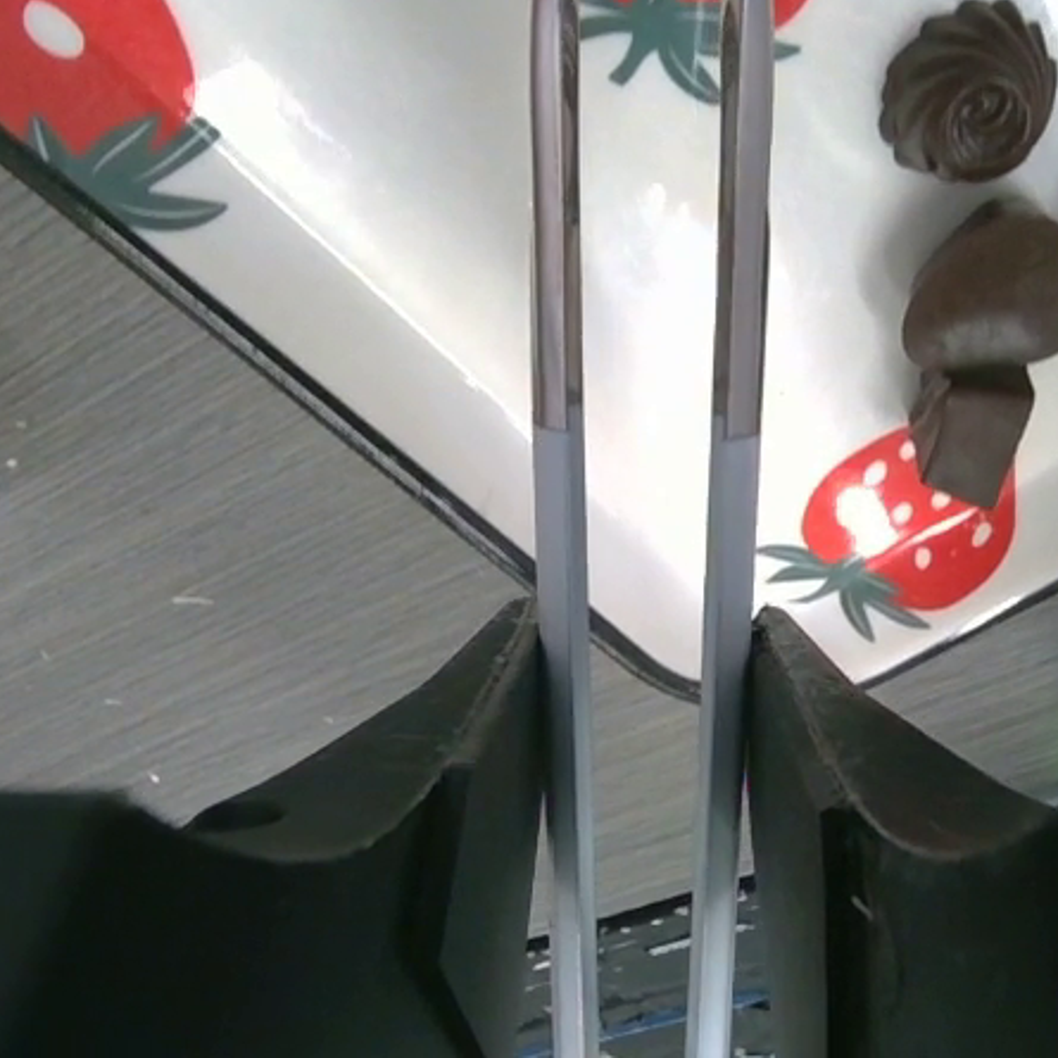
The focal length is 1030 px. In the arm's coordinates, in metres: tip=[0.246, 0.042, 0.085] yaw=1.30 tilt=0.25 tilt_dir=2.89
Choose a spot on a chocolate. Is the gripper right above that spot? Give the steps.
Chocolate: pixel (973, 77)
Spot straight below the gripper: (647, 373)
Offset right in the image ≈ 0.053 m
Offset up in the image ≈ 0.061 m
Image right, in the arm's axes = (cos(yaw), sin(yaw)) = (cos(1.30), sin(1.30)) = (0.267, 0.964)
Image up, in the arm's axes = (-sin(yaw), cos(yaw)) = (-0.964, 0.267)
Move = offset right × image right + offset up × image up = 0.053 × (0.267, 0.964) + 0.061 × (-0.964, 0.267) = (-0.045, 0.067) m
Goal = tip + move = (0.246, 0.042) + (-0.045, 0.067) = (0.201, 0.109) m
Length of the move = √((-0.045)² + 0.067²) = 0.081 m
Lined up (within 0.02 m)? 0.081 ≥ 0.02, so no
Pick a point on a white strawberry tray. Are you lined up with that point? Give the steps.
White strawberry tray: pixel (322, 34)
Spot straight below the gripper: (647, 373)
Offset right in the image ≈ -0.053 m
Offset up in the image ≈ 0.065 m
Image right, in the arm's axes = (cos(yaw), sin(yaw)) = (cos(1.30), sin(1.30)) = (0.267, 0.964)
Image up, in the arm's axes = (-sin(yaw), cos(yaw)) = (-0.964, 0.267)
Move = offset right × image right + offset up × image up = -0.053 × (0.267, 0.964) + 0.065 × (-0.964, 0.267) = (-0.077, -0.034) m
Goal = tip + move = (0.246, 0.042) + (-0.077, -0.034) = (0.169, 0.008) m
Length of the move = √((-0.077)² + (-0.034)²) = 0.084 m
Lined up (within 0.02 m)? 0.084 ≥ 0.02, so no
